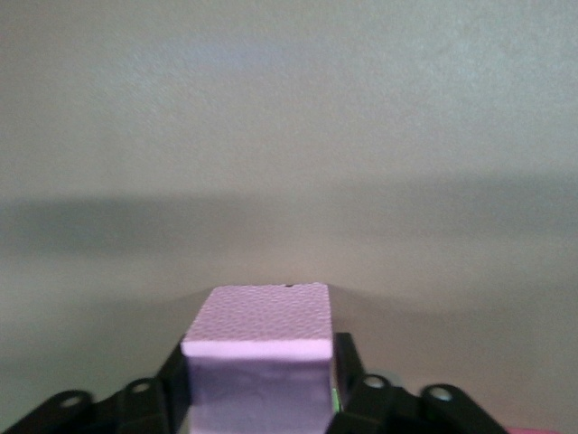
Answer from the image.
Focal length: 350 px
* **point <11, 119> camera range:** 17.4 centimetres.
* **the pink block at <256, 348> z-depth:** 12.8 centimetres.
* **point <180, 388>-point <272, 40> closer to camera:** Point <180, 388>.
